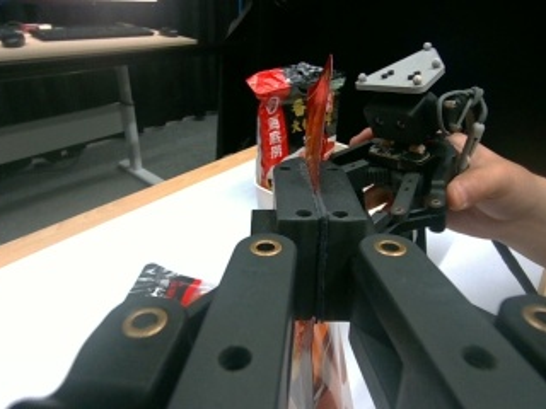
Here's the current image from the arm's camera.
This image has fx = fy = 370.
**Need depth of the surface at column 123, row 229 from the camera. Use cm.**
52.3 cm

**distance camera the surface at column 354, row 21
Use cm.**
119.6 cm

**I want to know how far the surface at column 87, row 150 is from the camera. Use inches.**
89.9 in

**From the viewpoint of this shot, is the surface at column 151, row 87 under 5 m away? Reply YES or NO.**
YES

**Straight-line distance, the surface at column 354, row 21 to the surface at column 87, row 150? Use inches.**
70.4 in

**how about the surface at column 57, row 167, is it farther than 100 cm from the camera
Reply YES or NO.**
YES

